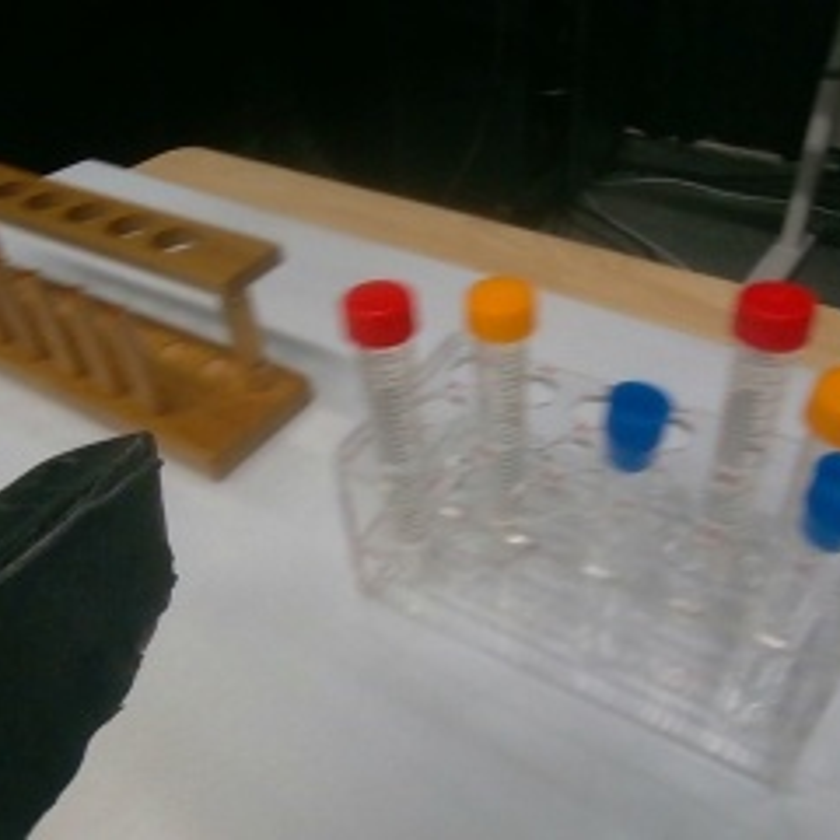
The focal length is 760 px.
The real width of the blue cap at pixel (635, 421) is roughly 1.3 cm.
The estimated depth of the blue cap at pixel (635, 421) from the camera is 18.3 cm.
